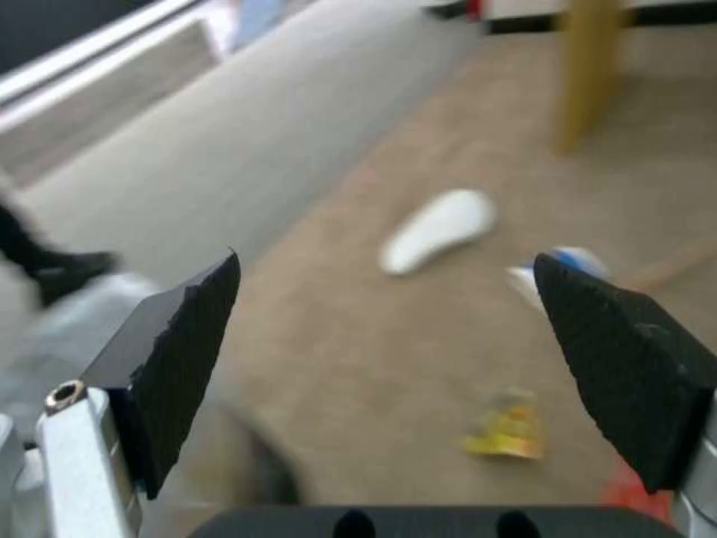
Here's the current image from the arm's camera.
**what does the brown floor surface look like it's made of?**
It looks like carpet.

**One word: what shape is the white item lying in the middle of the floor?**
Elongated

**What's the range from the camera to the white insole located at (441,227) (centimetres)?**
79.2 cm

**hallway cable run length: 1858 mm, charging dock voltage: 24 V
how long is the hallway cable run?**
1858 mm

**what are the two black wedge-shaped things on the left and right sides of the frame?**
gripper fingers

